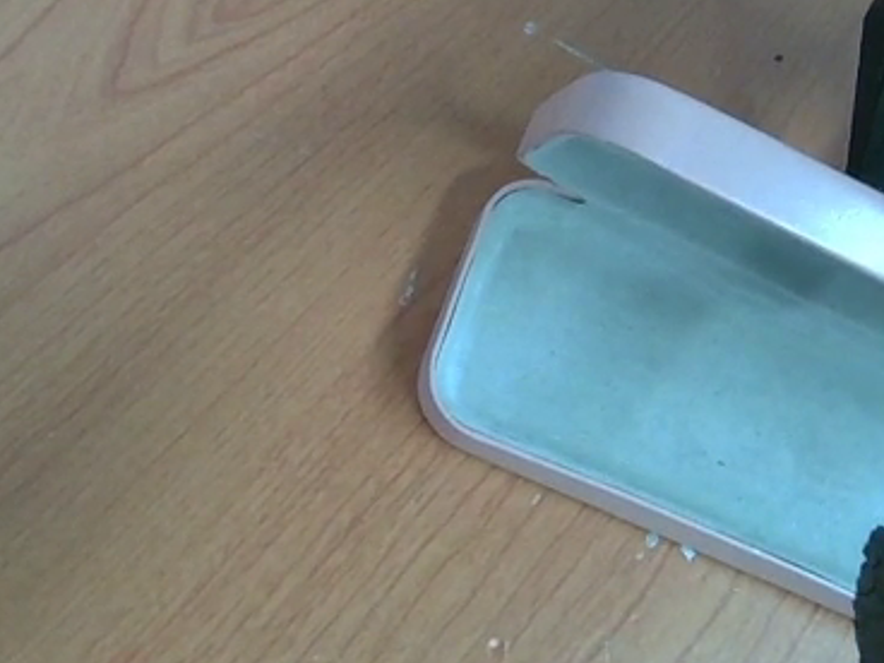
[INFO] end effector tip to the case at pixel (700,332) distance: 17 cm
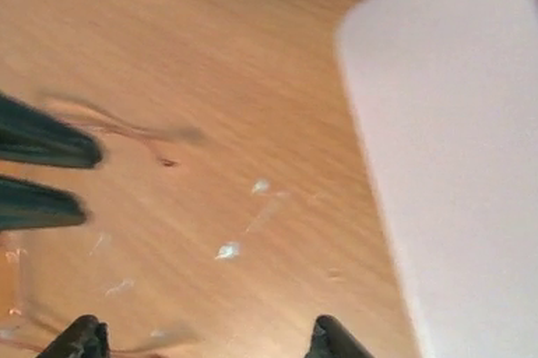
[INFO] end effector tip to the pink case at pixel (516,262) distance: 12 cm
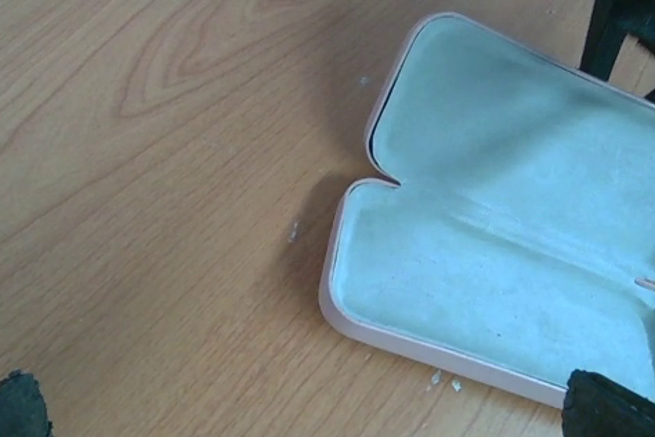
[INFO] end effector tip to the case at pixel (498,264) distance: 16 cm
